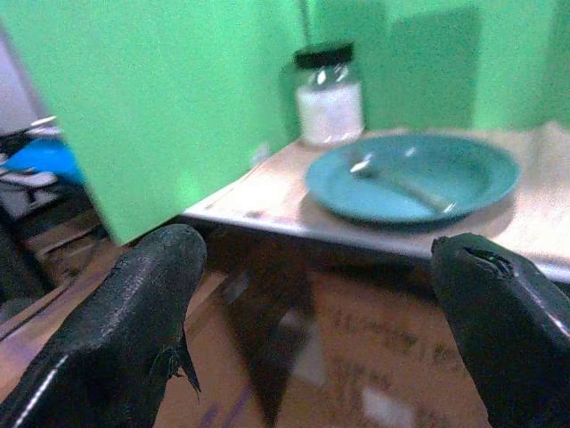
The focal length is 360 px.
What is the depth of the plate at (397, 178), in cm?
35.8
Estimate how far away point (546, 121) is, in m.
0.485
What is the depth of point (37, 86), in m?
0.323
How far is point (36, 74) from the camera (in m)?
0.320
